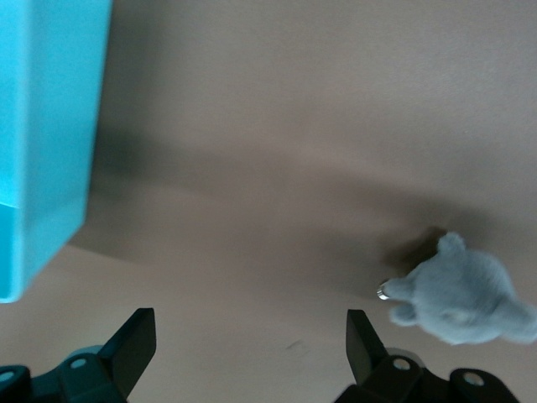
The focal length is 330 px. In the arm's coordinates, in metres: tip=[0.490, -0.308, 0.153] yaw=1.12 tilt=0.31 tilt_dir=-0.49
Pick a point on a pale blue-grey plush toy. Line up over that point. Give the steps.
Pale blue-grey plush toy: at (459, 295)
Where the gripper would land: (262, 204)
Offset right in the picture ≈ 0.174 m
Offset up in the picture ≈ -0.067 m
Picture right, in the arm's axes = (cos(yaw), sin(yaw)) = (cos(1.12), sin(1.12)) = (0.436, 0.900)
Picture up, in the arm's axes = (-sin(yaw), cos(yaw)) = (-0.900, 0.436)
Move = offset right × picture right + offset up × picture up = 0.174 × (0.436, 0.900) + (-0.067) × (-0.900, 0.436) = (0.136, 0.127) m
Goal = tip + move = (0.490, -0.308) + (0.136, 0.127) = (0.626, -0.181) m
Length of the move = √(0.136² + 0.127²) = 0.186 m
Lined up before the move (within 0.02 m)? 0.186 ≥ 0.02, so no
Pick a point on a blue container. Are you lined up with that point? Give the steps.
Blue container: at (53, 39)
Where the gripper would land: (262, 204)
Offset right in the picture ≈ -0.115 m
Offset up in the picture ≈ 0.138 m
Picture right, in the arm's axes = (cos(yaw), sin(yaw)) = (cos(1.12), sin(1.12)) = (0.436, 0.900)
Picture up, in the arm's axes = (-sin(yaw), cos(yaw)) = (-0.900, 0.436)
Move = offset right × picture right + offset up × picture up = -0.115 × (0.436, 0.900) + 0.138 × (-0.900, 0.436) = (-0.174, -0.043) m
Goal = tip + move = (0.490, -0.308) + (-0.174, -0.043) = (0.316, -0.351) m
Length of the move = √((-0.174)² + (-0.043)²) = 0.179 m
Lined up (within 0.02 m)? 0.179 ≥ 0.02, so no
